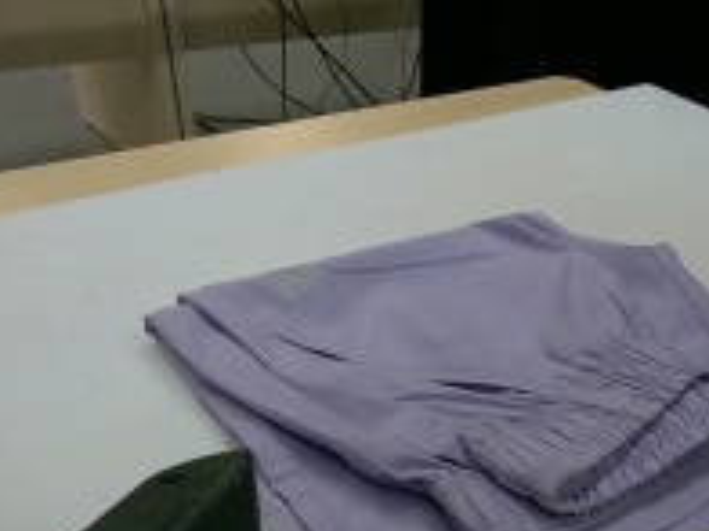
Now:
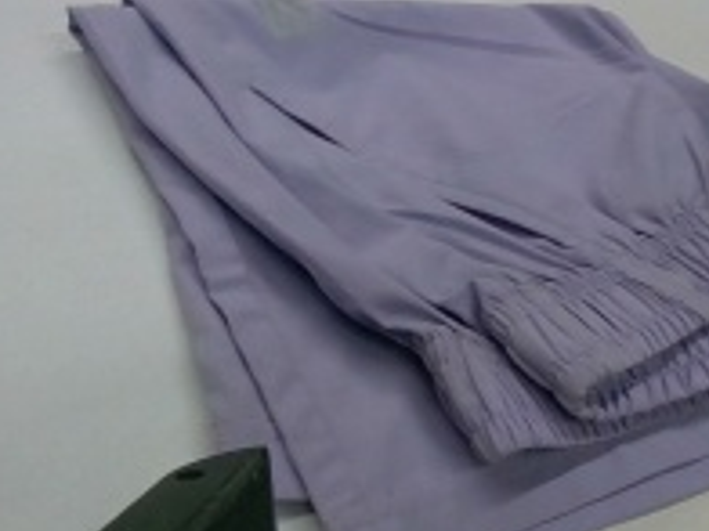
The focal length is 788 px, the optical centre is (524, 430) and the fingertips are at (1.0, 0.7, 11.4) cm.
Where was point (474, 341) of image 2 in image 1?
[469, 476]
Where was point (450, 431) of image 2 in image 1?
out of view
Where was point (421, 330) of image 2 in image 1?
[427, 475]
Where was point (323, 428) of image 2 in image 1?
out of view
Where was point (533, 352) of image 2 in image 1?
[513, 472]
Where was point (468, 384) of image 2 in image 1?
[468, 506]
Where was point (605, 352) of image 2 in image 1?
[566, 459]
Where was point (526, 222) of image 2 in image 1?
[494, 381]
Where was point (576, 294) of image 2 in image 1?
[541, 424]
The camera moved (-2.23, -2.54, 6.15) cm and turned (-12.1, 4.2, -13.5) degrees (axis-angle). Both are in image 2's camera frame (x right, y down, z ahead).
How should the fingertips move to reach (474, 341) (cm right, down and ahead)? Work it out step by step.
Same point in image 1: (469, 476)
Lens distortion: small
Corrected for the turn = (469, 476) rotated by (12.1, -4.2, 13.5) degrees = (420, 288)
Disparity in x = 420 - 474 = -54 px
Pixels from centre = 420 - 524 = -104 px
Depth = (focal length * move right - pixels from centre * move ahead) / disparity = (788 * (-2.23) - (-104) * 6.15) / (-54) = (-1757.24 - (-639.6)) / (-54) = -1117.64 / (-54) = 20.7 cm
Right of the camera = (x - centre x) * depth / focal length = (474 - 524) * 20.7 / 788 = -1.3 cm
Down from the camera = (y - centre y) * depth / focal length = (341 - 430) * 20.7 / 788 = -2.3 cm
From the fingertips = (right, down, depth) - fingertips = (-1.3, -2.3, 20.7) - (1.0, 0.7, 11.4) = (-2.3, -3.0, 9.3) cm
Between the fingers? no
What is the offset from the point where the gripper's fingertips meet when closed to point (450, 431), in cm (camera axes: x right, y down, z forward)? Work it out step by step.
Same point in image 1: out of view, so can't triangulate
Estimated depth ≈ 20.5 cm
Right of the camera = (x - centre x) * depth / focal length = (450 - 524) * 20.5 / 788 = -1.9 cm
Down from the camera = (y - centre y) * depth / focal length = (431 - 430) * 20.5 / 788 = 0.0 cm
From the fingertips = (right, down, depth) - fingertips = (-1.9, 0.0, 20.5) - (1.0, 0.7, 11.4) = (-2.9, -0.7, 9.1) cm
Between the fingers? no
